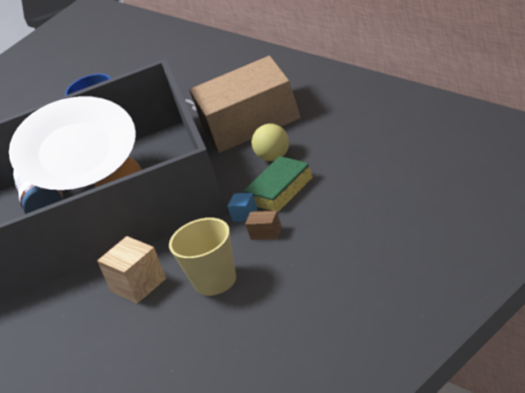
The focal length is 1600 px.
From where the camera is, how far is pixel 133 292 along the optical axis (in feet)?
7.42

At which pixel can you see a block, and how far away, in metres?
[131, 269], 2.247 metres

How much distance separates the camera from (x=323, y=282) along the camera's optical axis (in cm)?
219.5

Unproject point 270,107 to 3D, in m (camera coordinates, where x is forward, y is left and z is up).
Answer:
(2.514, -0.012, 0.139)

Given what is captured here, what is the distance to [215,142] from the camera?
2.51 m

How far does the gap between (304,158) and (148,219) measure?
266 millimetres

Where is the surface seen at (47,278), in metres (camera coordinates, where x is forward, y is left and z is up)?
(2.367, 0.316, -0.122)

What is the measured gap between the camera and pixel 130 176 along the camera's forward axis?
2.32 m

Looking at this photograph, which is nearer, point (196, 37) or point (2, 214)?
point (2, 214)

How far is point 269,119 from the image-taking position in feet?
8.28

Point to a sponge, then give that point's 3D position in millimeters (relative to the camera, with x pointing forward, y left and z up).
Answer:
(279, 183), at (2363, -25, 19)

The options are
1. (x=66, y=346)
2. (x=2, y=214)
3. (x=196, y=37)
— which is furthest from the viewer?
(x=196, y=37)

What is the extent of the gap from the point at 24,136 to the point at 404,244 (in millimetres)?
646

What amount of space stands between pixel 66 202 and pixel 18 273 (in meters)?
0.14

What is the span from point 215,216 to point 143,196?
0.384ft

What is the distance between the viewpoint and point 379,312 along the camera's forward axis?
211.4 centimetres

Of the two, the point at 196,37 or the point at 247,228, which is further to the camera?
the point at 196,37

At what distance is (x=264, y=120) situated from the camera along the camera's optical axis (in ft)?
8.28

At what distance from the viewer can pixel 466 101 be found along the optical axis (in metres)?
2.45
